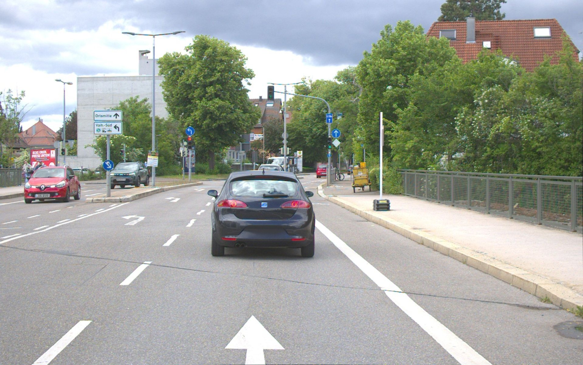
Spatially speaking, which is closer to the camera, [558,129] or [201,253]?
[201,253]

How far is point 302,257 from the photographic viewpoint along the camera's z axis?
55.3 feet

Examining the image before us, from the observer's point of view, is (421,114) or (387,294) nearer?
(387,294)

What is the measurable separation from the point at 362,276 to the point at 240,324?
188 inches

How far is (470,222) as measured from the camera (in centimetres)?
2442

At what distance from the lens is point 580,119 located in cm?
3823

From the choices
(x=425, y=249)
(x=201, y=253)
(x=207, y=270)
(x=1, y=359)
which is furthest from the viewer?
(x=425, y=249)

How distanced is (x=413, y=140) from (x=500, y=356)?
36100mm

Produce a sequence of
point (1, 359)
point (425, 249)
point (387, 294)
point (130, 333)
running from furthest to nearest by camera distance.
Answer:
1. point (425, 249)
2. point (387, 294)
3. point (130, 333)
4. point (1, 359)

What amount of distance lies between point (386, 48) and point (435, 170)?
11.9m

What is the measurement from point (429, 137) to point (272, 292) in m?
32.4

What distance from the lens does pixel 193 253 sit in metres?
17.6

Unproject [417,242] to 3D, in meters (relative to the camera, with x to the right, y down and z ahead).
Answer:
(2.57, 1.26, 20.85)

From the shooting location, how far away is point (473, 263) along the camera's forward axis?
54.2ft

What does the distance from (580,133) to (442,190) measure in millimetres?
5862

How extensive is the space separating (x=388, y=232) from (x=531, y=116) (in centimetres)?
1797

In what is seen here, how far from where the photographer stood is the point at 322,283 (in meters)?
13.8

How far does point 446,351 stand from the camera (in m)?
8.74

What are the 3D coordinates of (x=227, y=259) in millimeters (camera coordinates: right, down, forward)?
(-988, 1278, 16605)

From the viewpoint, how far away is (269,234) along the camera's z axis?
53.3 ft

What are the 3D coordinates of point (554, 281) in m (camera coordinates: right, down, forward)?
(3.26, 1.26, 12.80)

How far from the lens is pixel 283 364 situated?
317 inches

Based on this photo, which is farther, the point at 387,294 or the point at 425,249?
the point at 425,249
